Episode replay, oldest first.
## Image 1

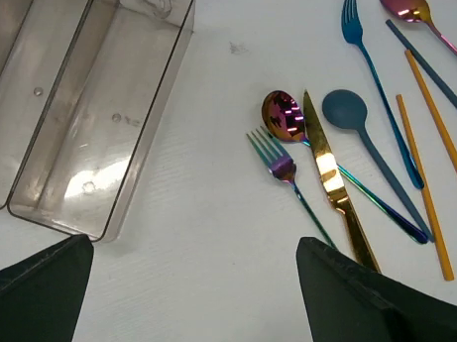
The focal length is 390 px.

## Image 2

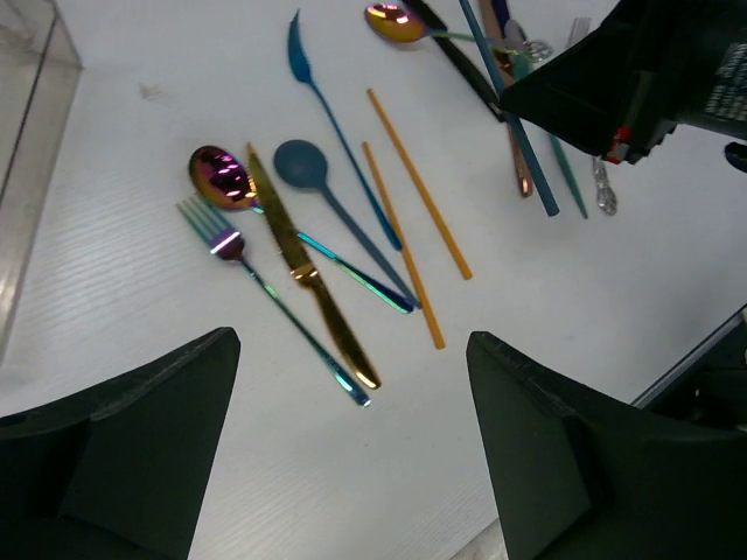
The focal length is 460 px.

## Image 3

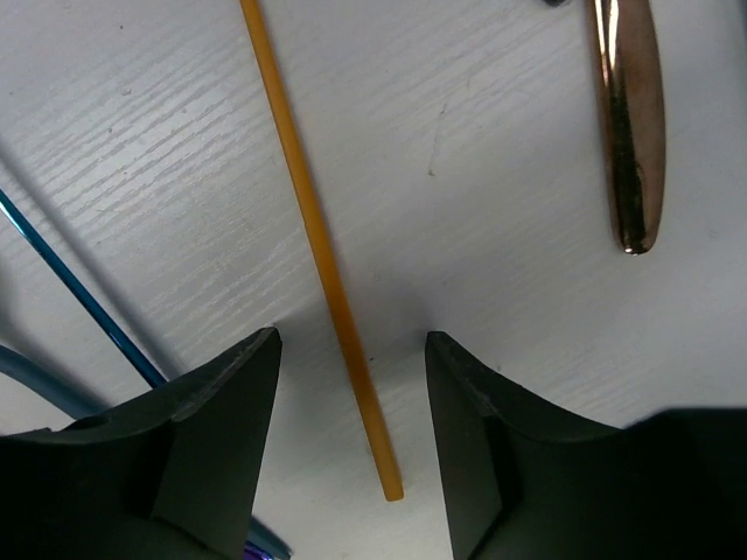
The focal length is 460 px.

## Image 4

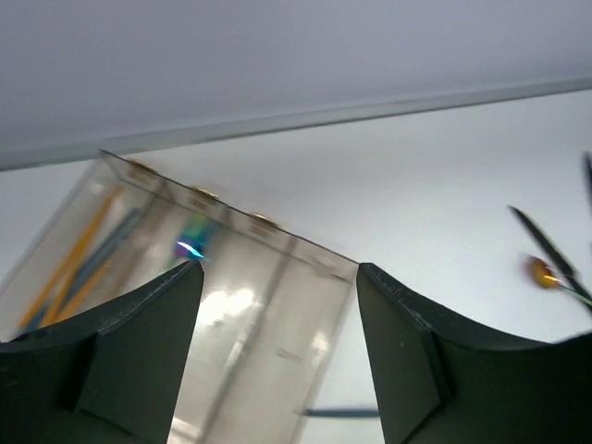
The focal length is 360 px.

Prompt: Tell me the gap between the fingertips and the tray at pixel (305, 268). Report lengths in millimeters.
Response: about 294 mm

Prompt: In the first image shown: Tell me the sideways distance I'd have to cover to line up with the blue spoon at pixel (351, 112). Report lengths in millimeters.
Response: 141 mm right

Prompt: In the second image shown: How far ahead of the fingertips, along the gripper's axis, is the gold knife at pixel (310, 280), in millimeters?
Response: about 148 mm

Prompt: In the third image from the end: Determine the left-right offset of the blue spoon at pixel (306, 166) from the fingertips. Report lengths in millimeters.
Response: 45 mm left

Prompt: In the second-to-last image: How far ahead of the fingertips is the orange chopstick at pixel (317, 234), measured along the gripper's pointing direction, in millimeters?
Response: about 18 mm

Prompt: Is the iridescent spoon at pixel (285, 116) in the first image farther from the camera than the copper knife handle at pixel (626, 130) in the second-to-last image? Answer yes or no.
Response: yes

